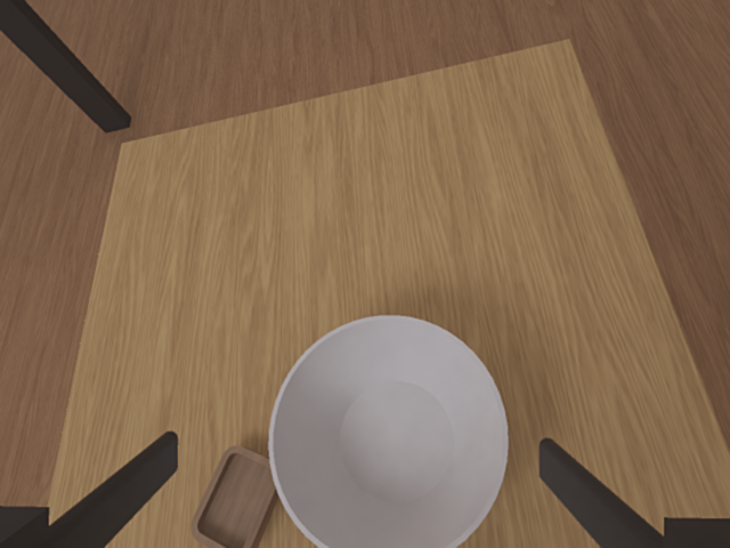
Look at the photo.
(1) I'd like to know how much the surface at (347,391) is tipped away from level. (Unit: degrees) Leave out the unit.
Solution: 47
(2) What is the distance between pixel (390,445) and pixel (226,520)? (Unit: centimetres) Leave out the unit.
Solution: 13.6
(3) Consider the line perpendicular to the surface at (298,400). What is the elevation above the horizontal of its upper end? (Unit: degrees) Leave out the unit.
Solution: 28
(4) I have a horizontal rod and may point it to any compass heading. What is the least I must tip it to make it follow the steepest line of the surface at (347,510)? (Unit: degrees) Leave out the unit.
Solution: 51
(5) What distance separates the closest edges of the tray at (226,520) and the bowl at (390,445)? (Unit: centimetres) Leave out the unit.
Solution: 2.7
